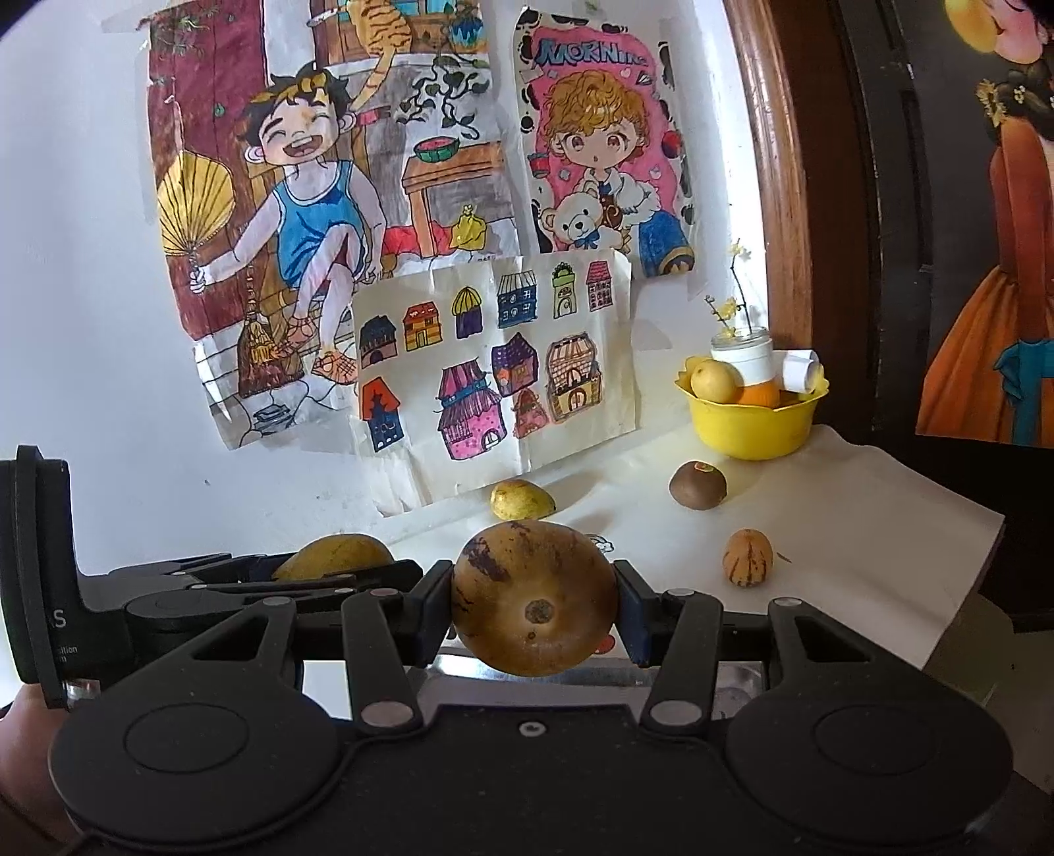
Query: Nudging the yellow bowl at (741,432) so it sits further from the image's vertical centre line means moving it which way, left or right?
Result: right
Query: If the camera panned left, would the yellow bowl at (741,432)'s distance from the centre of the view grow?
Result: yes
